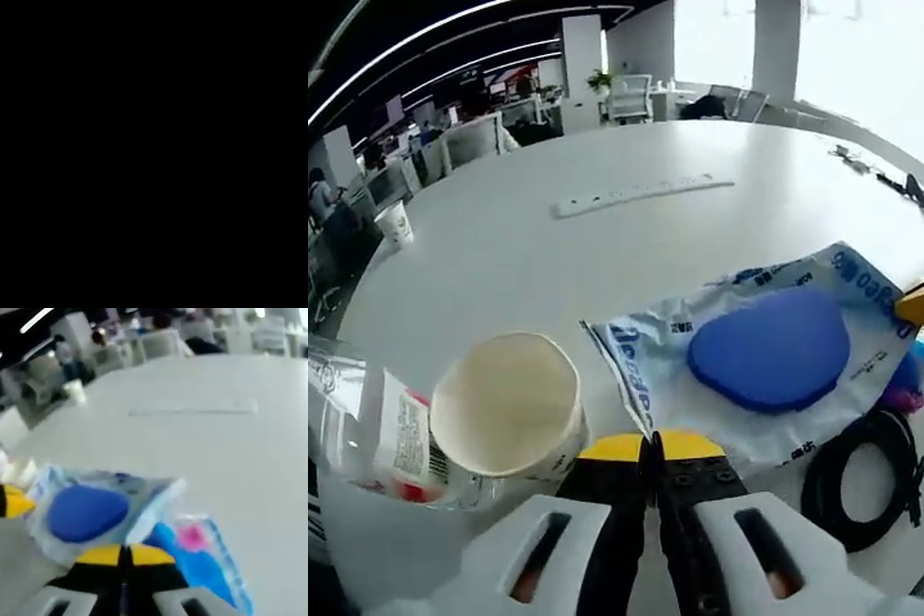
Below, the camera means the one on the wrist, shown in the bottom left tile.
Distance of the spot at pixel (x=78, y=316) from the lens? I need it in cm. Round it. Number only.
292
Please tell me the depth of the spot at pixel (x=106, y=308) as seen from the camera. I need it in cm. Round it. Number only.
232
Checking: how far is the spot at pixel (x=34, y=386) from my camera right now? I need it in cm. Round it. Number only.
289
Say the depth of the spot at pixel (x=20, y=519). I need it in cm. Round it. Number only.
26
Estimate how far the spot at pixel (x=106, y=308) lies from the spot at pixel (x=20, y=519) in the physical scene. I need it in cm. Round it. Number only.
349
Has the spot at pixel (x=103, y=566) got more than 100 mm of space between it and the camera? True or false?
false
